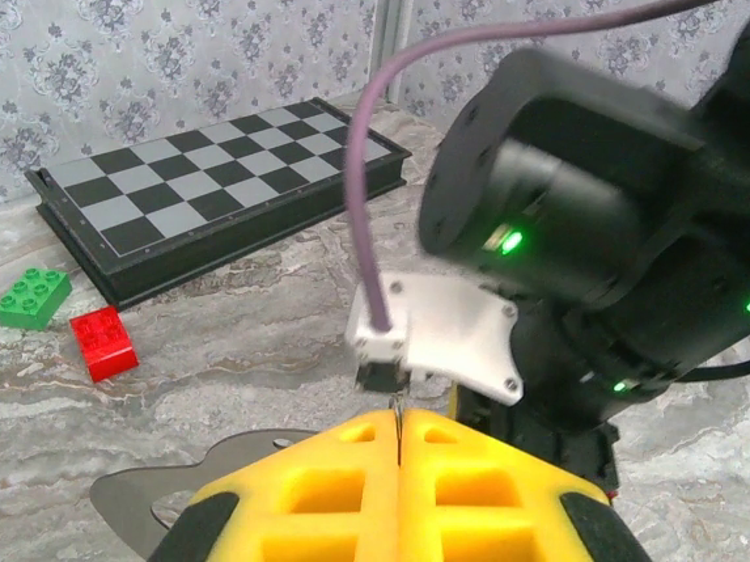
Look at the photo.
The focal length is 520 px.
If the camera pans left, will the red block at pixel <102, 338> drift toward the middle of the frame?
(a) no (b) yes
Answer:
(b)
Someone who gets it wrong says the green block at pixel <35, 296> is on which side of the gripper in the camera view, right or left?
(a) left (b) right
Answer:
(b)
